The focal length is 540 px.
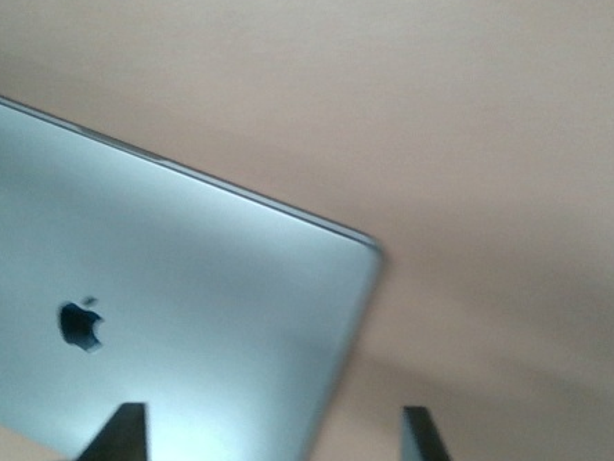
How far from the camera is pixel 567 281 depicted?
0.265 m

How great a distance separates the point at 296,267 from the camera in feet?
0.944

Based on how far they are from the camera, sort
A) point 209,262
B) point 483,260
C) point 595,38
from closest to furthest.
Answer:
point 595,38 < point 483,260 < point 209,262

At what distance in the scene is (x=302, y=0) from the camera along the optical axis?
0.866 ft

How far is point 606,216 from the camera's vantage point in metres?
0.255

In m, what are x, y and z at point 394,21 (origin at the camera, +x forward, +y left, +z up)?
(0.257, -0.042, 0.101)

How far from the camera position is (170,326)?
0.311 metres

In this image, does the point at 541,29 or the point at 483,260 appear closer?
the point at 541,29

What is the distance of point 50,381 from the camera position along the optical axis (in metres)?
0.340

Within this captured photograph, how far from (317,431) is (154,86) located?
217 mm

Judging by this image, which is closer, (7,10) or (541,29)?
(541,29)

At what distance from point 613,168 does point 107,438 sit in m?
0.241

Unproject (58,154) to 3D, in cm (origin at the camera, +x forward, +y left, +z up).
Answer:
(30.4, 14.1, 4.3)

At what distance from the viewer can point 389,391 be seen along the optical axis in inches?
11.77

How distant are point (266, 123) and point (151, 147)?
2.67 inches

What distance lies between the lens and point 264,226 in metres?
0.286

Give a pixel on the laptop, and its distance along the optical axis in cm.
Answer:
[116, 312], 31.7 cm

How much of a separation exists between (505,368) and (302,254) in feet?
0.407
